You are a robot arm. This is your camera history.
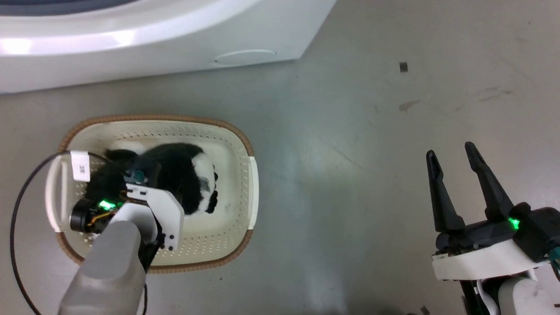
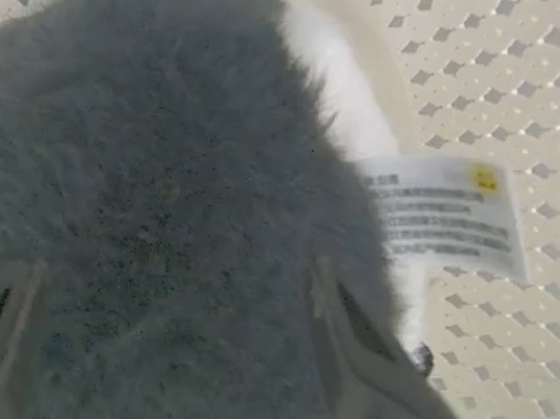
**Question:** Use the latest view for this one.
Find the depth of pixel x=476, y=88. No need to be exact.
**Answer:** about 9 inches

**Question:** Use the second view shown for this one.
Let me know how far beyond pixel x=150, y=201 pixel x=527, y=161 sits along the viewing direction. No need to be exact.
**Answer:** about 3 inches

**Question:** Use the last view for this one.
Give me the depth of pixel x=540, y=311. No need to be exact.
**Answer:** about 9 inches

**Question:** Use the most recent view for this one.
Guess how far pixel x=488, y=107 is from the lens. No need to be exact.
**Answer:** about 9 inches

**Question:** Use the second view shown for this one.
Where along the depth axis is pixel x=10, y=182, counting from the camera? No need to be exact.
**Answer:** about 5 inches

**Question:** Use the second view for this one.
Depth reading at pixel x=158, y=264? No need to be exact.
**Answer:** about 5 inches

